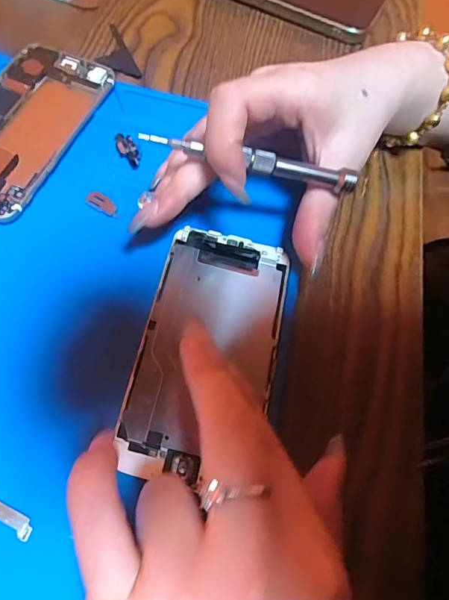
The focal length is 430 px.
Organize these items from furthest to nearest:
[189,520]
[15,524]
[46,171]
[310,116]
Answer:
[46,171], [310,116], [15,524], [189,520]

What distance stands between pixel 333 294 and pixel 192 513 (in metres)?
0.151

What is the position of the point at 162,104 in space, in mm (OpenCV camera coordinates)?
(-43, -124, 294)

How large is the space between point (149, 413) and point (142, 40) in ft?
0.912

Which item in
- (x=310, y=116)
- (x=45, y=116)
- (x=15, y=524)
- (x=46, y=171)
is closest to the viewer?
(x=15, y=524)

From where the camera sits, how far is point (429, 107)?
27.4 cm

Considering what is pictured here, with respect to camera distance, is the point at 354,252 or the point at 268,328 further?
the point at 354,252

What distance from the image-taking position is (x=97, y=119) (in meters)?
0.273

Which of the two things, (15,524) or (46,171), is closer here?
(15,524)

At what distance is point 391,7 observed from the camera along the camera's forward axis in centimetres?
39.5

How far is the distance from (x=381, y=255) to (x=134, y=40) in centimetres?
23.2

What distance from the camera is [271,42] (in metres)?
0.355

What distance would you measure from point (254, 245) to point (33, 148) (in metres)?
0.144

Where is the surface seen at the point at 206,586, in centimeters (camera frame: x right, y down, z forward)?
(-0.4, 7.1, 9.7)

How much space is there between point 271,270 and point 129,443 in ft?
0.376

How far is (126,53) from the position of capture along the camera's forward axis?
12.33 inches

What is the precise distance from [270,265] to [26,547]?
17.4 cm

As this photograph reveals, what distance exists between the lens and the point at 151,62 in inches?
12.57

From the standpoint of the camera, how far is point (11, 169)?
0.242 metres

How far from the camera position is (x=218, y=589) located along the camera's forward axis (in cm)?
9.7

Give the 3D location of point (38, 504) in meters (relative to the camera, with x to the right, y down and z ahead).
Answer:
(-0.076, 0.084, 0.158)

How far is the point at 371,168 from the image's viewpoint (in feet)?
0.973
